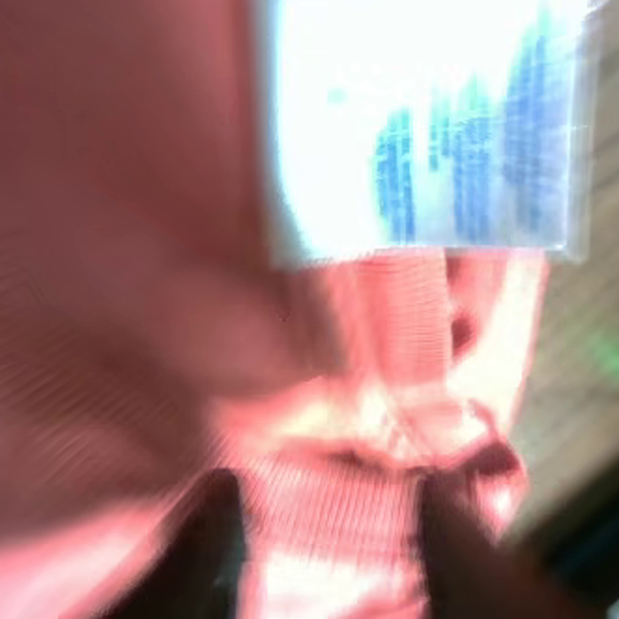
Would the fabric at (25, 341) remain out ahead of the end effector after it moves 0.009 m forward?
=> Yes.
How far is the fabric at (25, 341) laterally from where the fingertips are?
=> Left 53 mm.
